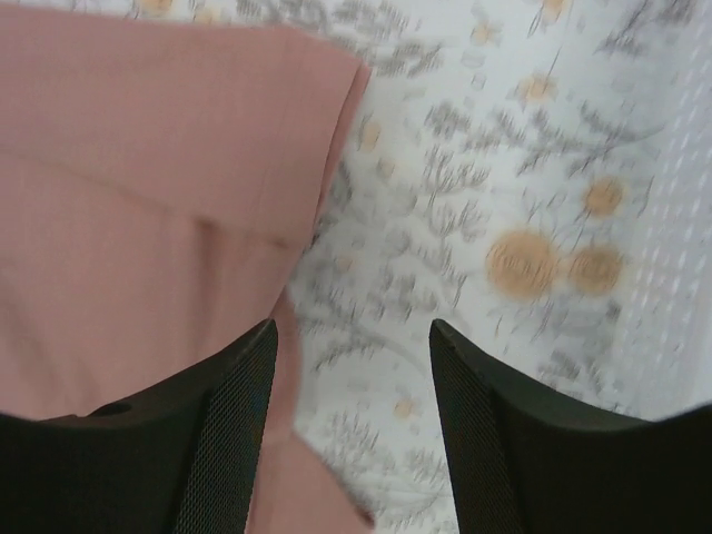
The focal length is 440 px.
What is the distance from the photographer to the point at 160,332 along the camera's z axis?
240 mm

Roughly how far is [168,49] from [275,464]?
229mm

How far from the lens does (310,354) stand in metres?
0.24

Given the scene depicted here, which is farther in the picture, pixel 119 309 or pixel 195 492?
pixel 119 309

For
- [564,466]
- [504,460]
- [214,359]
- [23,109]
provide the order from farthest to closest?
[23,109]
[214,359]
[504,460]
[564,466]

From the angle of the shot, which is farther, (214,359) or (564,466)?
(214,359)

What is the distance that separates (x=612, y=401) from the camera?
248 mm

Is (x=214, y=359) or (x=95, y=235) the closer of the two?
(x=214, y=359)

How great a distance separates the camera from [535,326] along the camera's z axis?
0.24 m

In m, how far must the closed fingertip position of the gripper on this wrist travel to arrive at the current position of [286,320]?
0.10

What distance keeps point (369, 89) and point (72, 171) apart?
160mm

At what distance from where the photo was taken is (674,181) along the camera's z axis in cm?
22.9

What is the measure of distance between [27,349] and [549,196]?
0.30 m

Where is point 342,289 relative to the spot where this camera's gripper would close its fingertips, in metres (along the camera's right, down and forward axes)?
(-0.006, -0.009, 0.088)

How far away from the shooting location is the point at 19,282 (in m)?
0.23

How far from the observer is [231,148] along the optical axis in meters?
0.22

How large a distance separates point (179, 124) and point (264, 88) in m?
0.05

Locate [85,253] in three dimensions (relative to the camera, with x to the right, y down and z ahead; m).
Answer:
(-0.146, -0.010, 0.233)

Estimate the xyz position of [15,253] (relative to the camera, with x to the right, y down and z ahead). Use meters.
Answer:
(-0.184, -0.010, 0.232)

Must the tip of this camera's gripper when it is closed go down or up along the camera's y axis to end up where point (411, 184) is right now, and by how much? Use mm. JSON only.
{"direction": "up", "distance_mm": 65}

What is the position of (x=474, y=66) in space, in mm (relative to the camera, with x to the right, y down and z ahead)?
(60, -105, 221)

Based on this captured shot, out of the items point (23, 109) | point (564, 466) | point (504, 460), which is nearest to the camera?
point (564, 466)

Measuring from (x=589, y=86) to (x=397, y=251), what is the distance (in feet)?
0.43

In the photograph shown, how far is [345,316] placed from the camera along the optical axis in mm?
240

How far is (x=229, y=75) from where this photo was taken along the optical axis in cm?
21.5

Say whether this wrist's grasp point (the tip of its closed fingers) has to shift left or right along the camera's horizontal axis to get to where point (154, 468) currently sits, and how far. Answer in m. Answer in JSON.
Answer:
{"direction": "left", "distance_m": 0.027}

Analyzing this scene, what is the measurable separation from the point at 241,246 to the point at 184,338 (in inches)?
2.41
